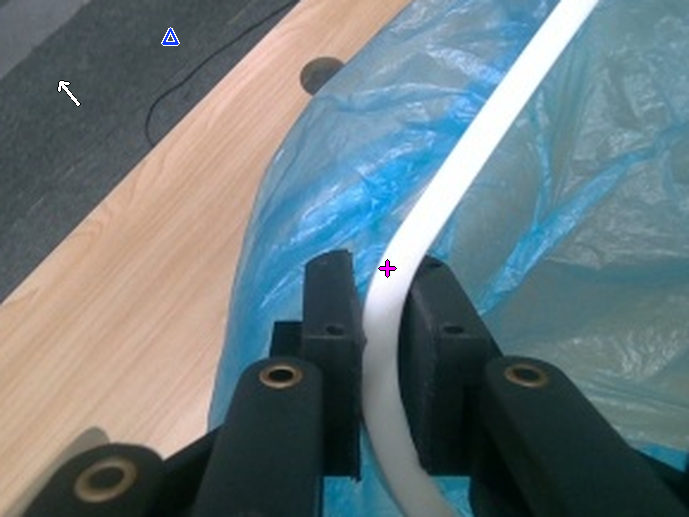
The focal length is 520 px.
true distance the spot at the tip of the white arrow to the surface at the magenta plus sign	4.7 ft
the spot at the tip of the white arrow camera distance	4.1 ft
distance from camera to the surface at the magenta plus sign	0.3 ft
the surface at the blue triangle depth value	4.3 ft
